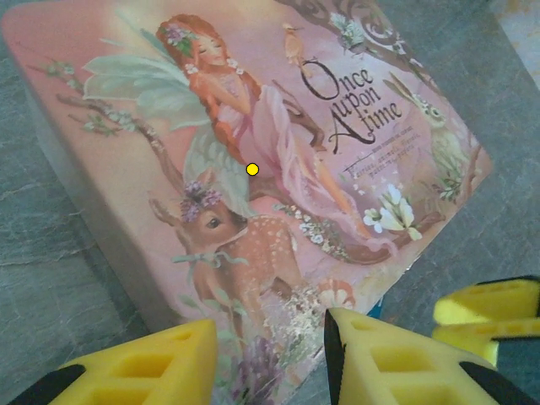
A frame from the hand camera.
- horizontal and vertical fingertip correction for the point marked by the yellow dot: left by 8 mm, up by 22 mm
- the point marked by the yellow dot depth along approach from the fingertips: 68 mm
